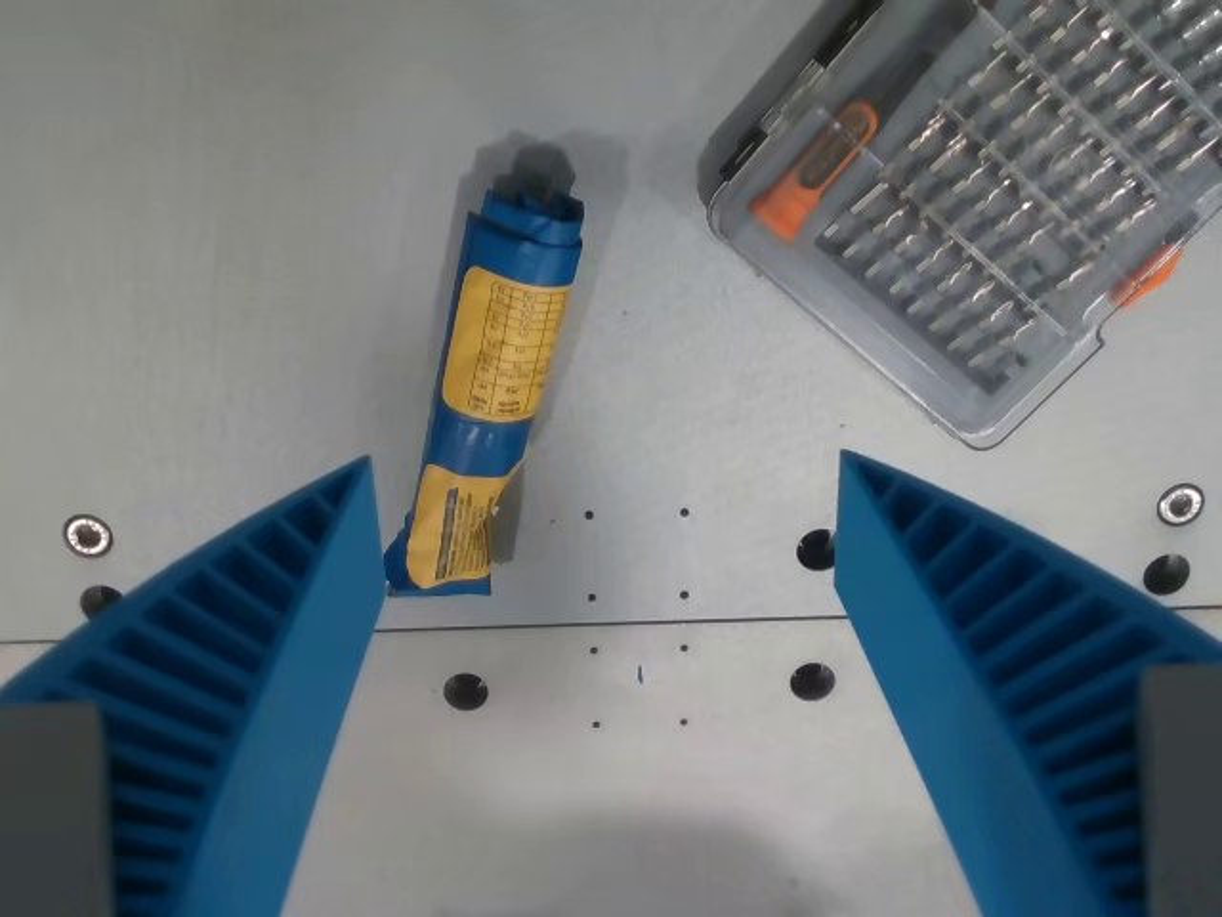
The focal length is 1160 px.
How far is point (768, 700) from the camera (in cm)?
47.2
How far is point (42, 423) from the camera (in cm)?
41.3
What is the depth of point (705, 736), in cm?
48.0
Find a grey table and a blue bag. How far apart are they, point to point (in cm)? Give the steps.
Grey table: at (191, 230), depth ≈ 38.4 cm
Blue bag: at (493, 383), depth ≈ 37.5 cm
Gap across the image ≈ 11.2 cm
Depth gap = 38.4 - 37.5 = 0.9 cm
Straight-line distance = √(gap across the image² + depth gap²) = √(11.2² + 0.9²) = 11.2 cm
